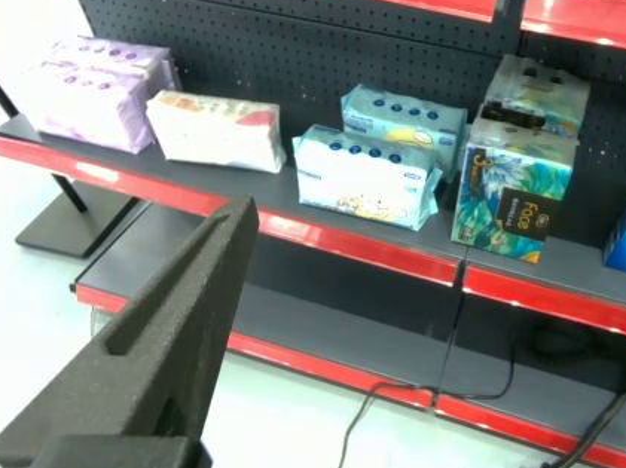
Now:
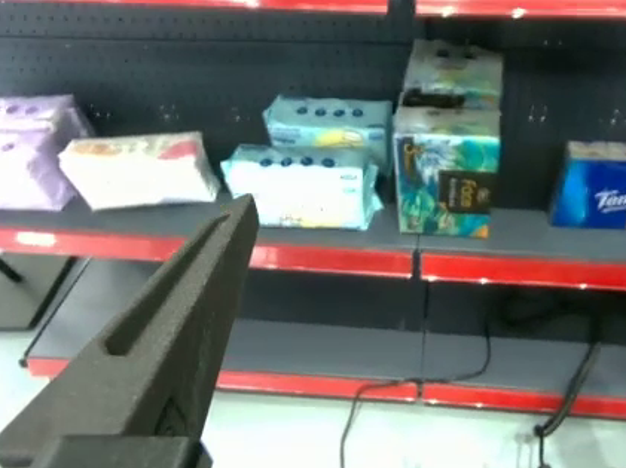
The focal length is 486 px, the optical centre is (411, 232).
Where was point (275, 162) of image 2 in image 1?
[344, 148]
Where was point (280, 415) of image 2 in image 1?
[294, 392]
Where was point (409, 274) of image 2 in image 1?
[449, 282]
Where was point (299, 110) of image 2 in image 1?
[376, 102]
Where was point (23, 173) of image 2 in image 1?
[112, 112]
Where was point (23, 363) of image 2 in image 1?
[72, 288]
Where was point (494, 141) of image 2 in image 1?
[566, 170]
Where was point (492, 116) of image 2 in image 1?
[569, 144]
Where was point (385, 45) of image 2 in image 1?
[474, 53]
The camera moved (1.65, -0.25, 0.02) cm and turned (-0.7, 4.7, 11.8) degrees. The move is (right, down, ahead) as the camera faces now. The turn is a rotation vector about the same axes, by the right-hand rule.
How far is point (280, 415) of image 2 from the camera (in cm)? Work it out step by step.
Match in image 1: (294, 392)
Lens distortion: small
Corrected for the turn = (294, 392) rotated by (0.7, -4.7, -11.8) degrees = (287, 414)
Parallax in x = 287 − 280 = 7 px, too small to triangulate
Depth by eye ≈ 105.6 cm
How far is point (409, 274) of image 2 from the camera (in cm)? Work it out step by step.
Match in image 1: (449, 282)
Lens distortion: small
Corrected for the turn = (449, 282) rotated by (0.7, -4.7, -11.8) degrees = (418, 271)
Parallax in x = 418 − 409 = 9 px, too small to triangulate
Depth by eye ≈ 73.2 cm
